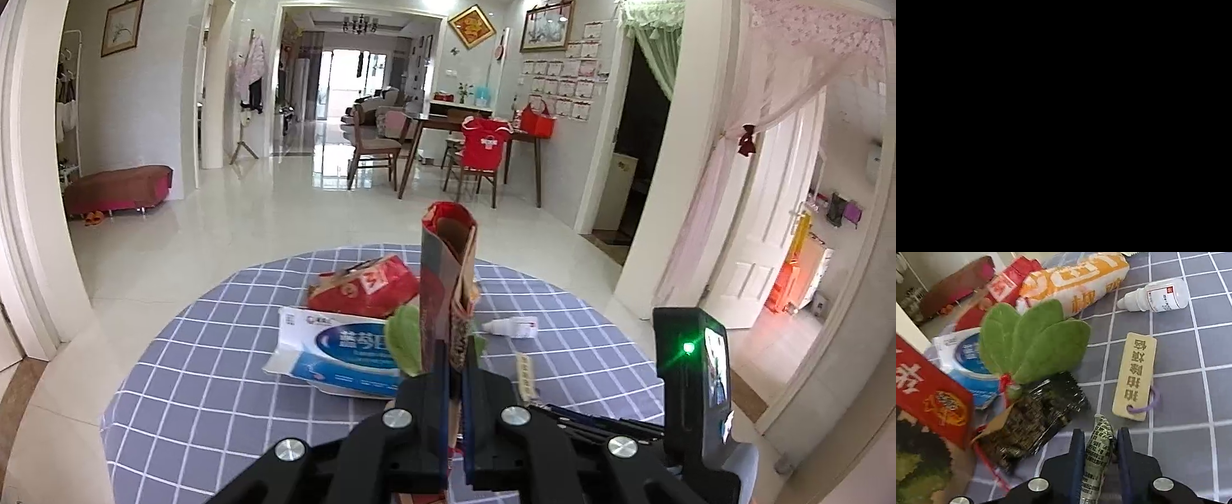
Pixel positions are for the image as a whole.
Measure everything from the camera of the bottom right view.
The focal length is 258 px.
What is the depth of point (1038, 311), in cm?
16.9
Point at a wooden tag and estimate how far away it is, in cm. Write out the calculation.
Pixel: (1135, 377)
Endpoints: (1119, 373), (1152, 380)
Apparent span = sqrt((1152 - 1119)^2 + (380 - 373)^2) = 34 px
Physical span ≈ 2.0 cm
Depth = focal length * physical span / apparent span = 258 * 2.0 / 34 = 15.2 cm
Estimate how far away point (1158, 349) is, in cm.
17.3
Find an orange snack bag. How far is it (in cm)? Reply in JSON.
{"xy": [1078, 281], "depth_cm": 20.6}
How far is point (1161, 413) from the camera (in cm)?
14.2
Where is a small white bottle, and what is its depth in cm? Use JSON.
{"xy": [1157, 298], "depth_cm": 18.4}
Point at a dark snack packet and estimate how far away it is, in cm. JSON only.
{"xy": [1033, 423], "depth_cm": 15.3}
